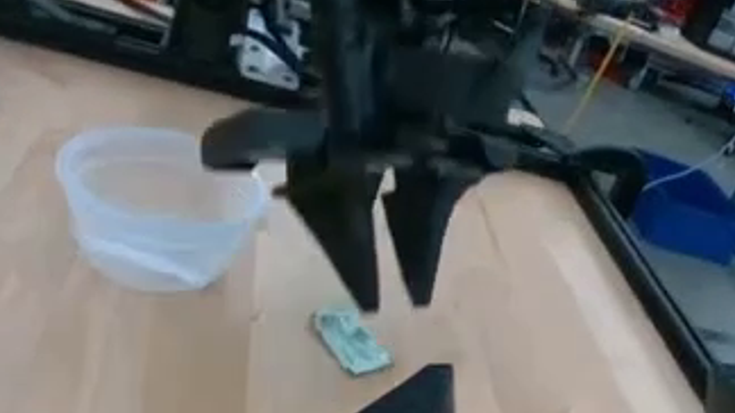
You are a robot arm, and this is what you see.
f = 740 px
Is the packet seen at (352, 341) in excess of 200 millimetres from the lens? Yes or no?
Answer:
Yes
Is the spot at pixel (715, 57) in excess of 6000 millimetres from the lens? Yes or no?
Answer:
No
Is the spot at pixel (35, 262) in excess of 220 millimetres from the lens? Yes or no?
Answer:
Yes
